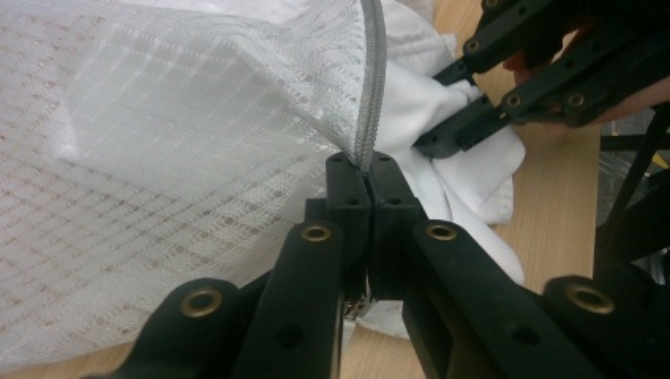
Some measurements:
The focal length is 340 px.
How far off is the surface at (561, 65) from whoever took this picture (cm)? Answer: 13.8
what's the real distance the surface at (629, 76) to the surface at (356, 332)
Use cm. Answer: 15.3
is the surface at (601, 98) more distant from the lens than the surface at (356, 332) Answer: no
